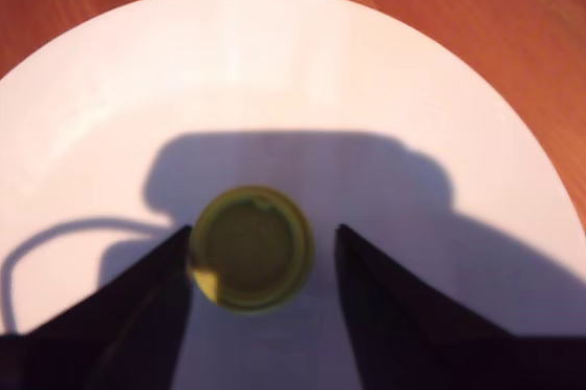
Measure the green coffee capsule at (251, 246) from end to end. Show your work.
Actual span: about 2.9 cm
Edges: (245, 311), (257, 186)
Span in pixels = sqrt((257 - 245)^2 + (311 - 186)^2) = 126 px
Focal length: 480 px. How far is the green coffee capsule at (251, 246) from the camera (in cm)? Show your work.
Depth = focal length * actual span / span in pixels = 480 * 2.9 / 126 = 11.0 cm
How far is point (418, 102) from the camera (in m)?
0.147
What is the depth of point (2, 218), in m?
0.154
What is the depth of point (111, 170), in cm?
16.0
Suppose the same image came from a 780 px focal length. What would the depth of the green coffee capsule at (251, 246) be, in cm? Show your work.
Depth = focal length * actual span / span in pixels = 780 * 2.9 / 126 = 18.0 cm
